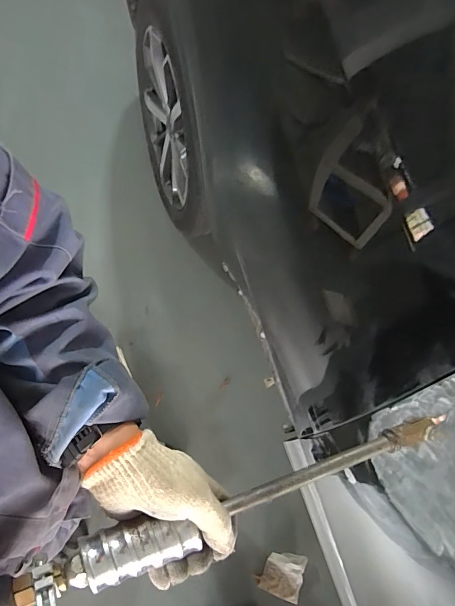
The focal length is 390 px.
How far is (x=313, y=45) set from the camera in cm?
104.8

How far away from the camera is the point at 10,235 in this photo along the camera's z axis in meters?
0.261

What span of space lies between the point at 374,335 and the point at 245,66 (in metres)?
0.852

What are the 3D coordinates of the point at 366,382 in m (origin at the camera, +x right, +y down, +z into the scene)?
(0.194, 0.127, 0.601)

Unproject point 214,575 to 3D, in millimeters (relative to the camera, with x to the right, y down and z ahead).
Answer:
(-40, 958, 1193)

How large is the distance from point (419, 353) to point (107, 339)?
368mm

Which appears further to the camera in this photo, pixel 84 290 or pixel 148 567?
pixel 84 290

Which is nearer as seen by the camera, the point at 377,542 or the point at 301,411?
the point at 377,542

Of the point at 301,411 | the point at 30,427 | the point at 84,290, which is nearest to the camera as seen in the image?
the point at 30,427

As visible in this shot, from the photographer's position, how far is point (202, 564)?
29.2cm

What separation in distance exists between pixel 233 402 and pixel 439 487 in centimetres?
106.0

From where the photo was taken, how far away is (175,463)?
0.291 meters

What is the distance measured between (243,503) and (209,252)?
1514mm

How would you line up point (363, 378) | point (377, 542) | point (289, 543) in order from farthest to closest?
point (289, 543)
point (377, 542)
point (363, 378)

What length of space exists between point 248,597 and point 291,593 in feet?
0.496

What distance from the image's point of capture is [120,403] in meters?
0.287

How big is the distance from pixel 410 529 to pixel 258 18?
3.546 ft

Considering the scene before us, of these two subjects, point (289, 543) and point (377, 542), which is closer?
point (377, 542)

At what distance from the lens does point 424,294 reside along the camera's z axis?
1.636 feet

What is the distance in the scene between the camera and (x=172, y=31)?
124.7 centimetres

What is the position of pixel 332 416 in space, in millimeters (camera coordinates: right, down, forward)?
(191, 227, 755)

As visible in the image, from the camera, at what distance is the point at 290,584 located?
1.234 metres

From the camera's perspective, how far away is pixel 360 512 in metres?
0.706
